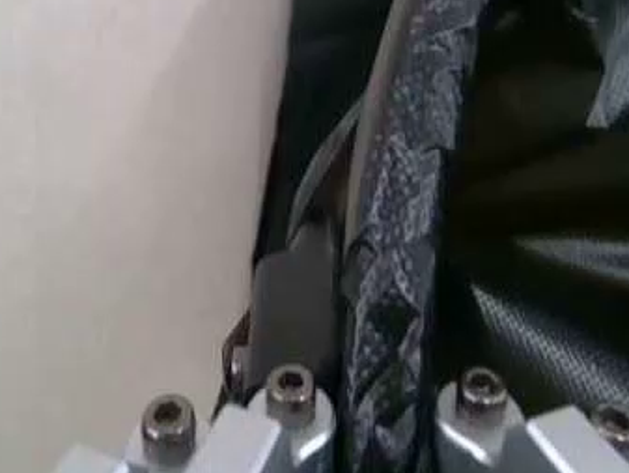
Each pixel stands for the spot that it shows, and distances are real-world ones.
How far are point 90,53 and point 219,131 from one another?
0.270ft

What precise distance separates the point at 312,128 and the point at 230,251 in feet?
0.418

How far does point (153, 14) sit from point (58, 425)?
240 millimetres

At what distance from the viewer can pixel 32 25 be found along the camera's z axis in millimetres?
333

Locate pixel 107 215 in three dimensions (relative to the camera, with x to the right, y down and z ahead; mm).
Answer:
(-132, -10, 382)

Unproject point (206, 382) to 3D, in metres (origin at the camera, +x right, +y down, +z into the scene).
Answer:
(-0.080, 0.081, 0.445)

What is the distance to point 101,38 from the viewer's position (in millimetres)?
341

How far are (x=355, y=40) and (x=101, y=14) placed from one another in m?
0.146

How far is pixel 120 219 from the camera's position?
0.385 metres

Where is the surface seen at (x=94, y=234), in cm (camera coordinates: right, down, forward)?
(-14.2, -0.1, 38.6)

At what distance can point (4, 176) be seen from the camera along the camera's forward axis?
1.184 ft

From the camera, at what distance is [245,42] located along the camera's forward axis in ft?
1.176

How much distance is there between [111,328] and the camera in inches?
16.29

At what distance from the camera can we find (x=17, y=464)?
444 millimetres

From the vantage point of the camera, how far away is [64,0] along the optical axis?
1.085ft

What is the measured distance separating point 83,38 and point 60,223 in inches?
3.64

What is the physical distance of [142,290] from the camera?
1.336 feet

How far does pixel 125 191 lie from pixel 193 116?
0.187ft
